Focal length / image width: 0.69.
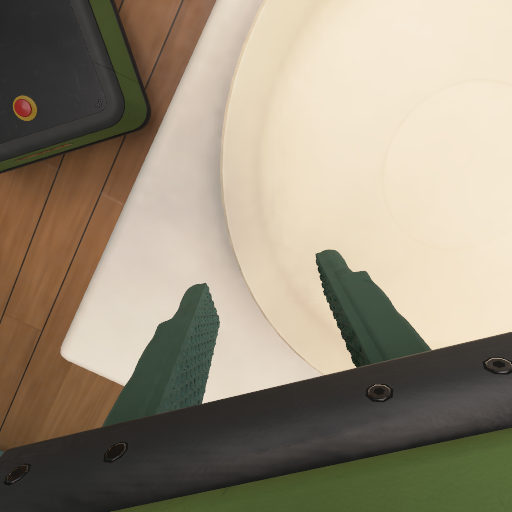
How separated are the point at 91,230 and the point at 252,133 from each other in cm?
97.6

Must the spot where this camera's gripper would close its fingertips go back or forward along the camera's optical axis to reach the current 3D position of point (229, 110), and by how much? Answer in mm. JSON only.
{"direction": "forward", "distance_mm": 27}

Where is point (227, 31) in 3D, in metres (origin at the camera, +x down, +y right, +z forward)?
(-0.157, -0.020, 0.253)

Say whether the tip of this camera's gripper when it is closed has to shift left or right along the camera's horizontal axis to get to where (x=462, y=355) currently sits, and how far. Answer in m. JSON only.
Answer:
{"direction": "right", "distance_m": 0.033}

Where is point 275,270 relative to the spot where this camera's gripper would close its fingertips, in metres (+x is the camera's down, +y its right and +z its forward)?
(-0.006, 0.009, 0.082)

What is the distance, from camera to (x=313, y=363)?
0.862ft

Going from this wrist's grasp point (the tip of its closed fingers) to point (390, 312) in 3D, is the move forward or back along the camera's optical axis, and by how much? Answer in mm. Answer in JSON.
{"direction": "back", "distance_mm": 77}

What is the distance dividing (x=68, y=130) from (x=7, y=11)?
0.23 m

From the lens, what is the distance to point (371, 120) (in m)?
0.26

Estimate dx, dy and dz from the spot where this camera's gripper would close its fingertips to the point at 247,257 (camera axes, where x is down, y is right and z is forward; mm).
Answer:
(-16, -11, 60)

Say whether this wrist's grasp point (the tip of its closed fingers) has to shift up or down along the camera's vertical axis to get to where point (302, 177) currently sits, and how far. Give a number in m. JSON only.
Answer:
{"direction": "up", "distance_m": 0.074}

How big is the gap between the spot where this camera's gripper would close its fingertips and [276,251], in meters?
0.09

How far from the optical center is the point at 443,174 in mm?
274

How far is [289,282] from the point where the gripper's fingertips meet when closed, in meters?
0.09

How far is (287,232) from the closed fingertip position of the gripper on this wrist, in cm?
9.7

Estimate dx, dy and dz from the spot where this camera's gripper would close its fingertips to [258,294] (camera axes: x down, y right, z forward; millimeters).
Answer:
(10, -3, 64)

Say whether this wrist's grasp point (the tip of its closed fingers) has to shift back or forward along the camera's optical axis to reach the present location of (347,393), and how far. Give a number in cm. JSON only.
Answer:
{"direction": "back", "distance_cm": 11.9}

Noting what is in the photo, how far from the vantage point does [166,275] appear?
308 millimetres

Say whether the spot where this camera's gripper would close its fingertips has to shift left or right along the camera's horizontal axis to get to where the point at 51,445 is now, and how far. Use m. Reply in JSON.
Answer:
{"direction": "left", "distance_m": 0.048}

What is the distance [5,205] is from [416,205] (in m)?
1.17
